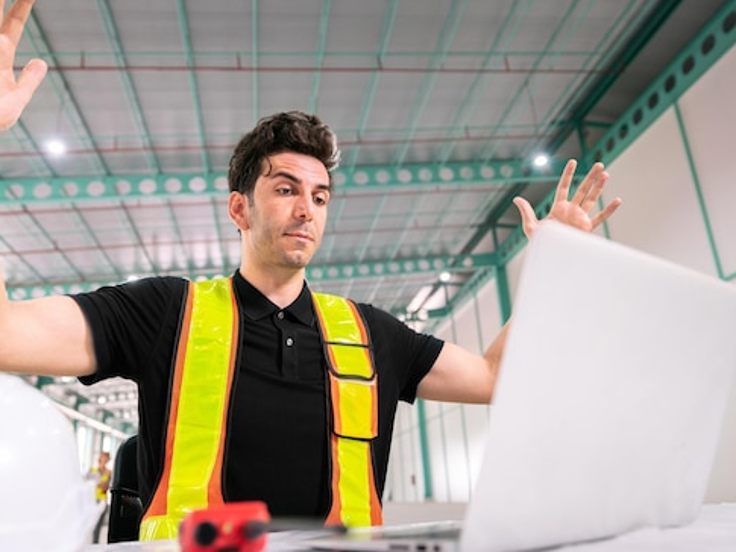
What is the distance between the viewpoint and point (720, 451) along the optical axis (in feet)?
21.6

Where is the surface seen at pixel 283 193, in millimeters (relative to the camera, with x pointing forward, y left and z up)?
(2040, 284, 277)

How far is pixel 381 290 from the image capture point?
1531 centimetres

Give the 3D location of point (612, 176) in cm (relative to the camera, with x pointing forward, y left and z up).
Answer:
(842, -344, 140)

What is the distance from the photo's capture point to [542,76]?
791 centimetres

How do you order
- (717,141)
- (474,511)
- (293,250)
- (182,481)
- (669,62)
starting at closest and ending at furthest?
(474,511)
(182,481)
(293,250)
(717,141)
(669,62)

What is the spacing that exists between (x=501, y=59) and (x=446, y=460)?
10696 mm

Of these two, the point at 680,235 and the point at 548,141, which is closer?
the point at 680,235

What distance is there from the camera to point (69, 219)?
403 inches

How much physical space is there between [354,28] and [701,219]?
14.6 ft

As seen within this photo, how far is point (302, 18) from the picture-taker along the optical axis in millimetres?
6686

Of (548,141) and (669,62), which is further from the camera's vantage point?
(548,141)

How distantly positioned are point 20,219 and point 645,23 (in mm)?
9784

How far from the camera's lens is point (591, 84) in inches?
324

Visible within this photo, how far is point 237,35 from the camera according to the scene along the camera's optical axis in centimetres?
682

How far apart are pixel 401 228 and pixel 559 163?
352cm

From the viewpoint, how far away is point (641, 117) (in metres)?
7.79

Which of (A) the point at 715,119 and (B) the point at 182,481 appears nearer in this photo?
(B) the point at 182,481

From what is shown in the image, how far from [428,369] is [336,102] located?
6.49 metres

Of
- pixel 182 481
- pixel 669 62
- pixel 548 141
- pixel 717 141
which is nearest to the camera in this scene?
pixel 182 481

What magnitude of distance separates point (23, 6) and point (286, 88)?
659 cm

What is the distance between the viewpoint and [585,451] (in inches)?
29.1

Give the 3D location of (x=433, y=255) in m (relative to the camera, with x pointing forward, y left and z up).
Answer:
(13.02, -1.41, 0.44)
